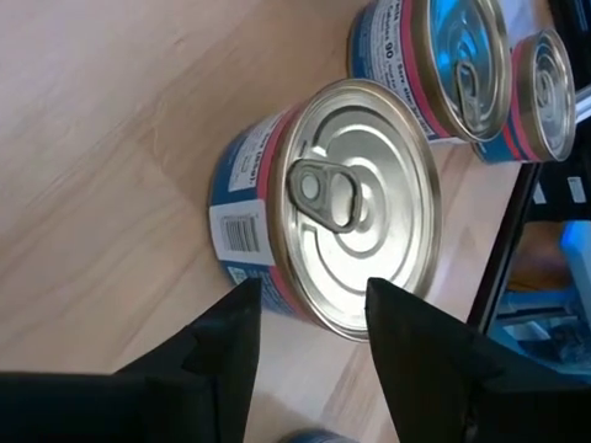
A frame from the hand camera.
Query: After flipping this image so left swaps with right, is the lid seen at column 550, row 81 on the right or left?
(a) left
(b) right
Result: a
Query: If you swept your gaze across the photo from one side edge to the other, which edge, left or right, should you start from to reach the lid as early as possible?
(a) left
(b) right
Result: b
